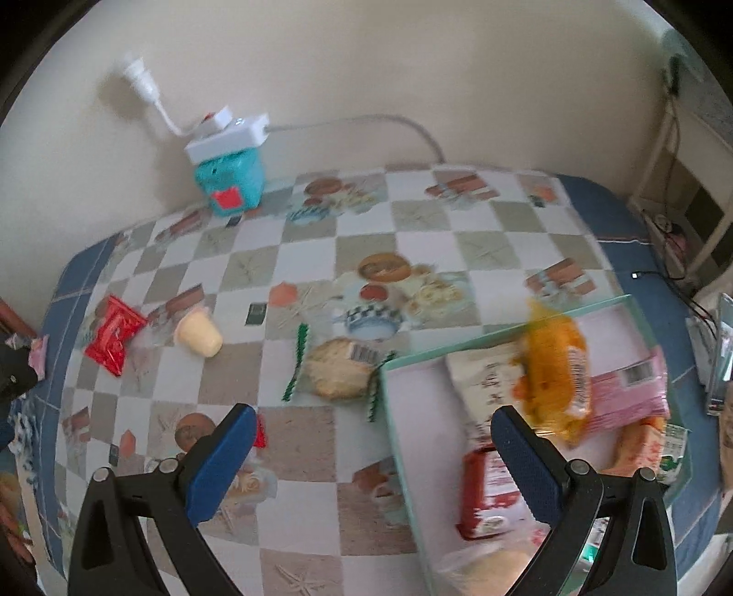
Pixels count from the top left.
Between the surface at [386, 518] and the surface at [296, 185], the more distant from the lens is the surface at [296, 185].
Looking at the surface at [473, 167] and the surface at [382, 538], what sits nearer the lens is the surface at [382, 538].
In the depth comparison of the surface at [334, 543] and the surface at [513, 294], the closer one is the surface at [334, 543].
The distance between the lens and the surface at [360, 459] is 19.1 cm.
